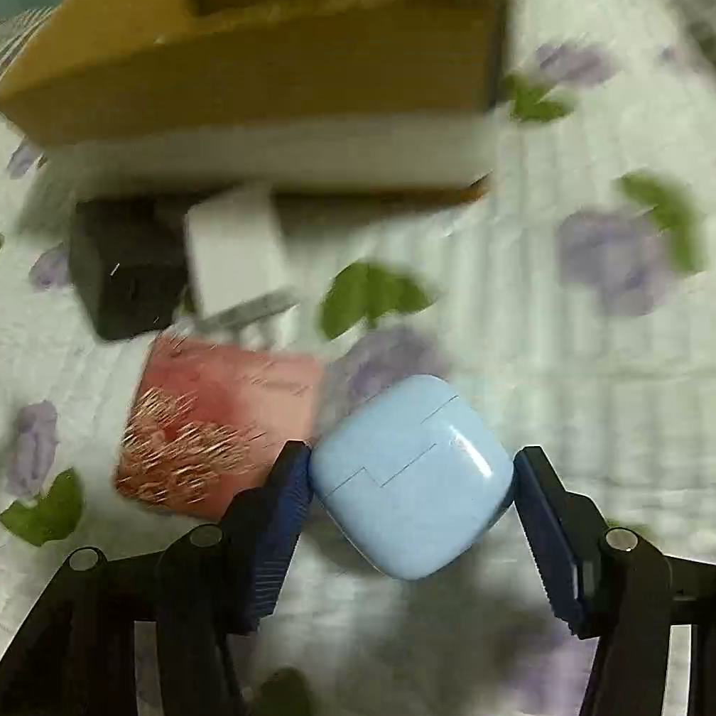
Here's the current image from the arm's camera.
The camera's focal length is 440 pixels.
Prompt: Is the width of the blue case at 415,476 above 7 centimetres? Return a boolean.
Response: False

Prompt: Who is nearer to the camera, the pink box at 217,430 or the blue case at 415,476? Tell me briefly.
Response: That's the blue case.

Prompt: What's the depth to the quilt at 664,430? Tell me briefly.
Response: Roughly 12.2 centimetres.

